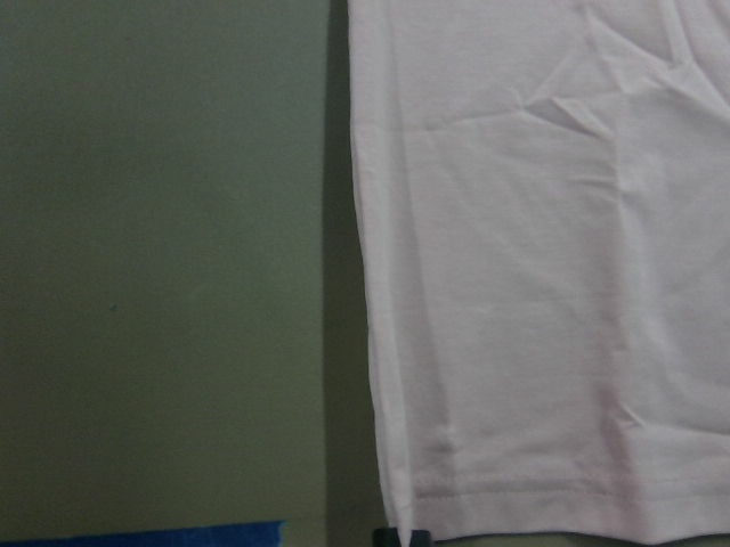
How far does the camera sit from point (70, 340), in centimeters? Close to 16.7 centimeters.
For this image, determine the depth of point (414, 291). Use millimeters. 185 millimeters or so.
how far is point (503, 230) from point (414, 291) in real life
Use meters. I get 0.040 meters.
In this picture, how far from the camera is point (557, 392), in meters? 0.189 meters.
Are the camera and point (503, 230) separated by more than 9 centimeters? Yes
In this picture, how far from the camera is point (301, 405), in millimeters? 176 millimeters.
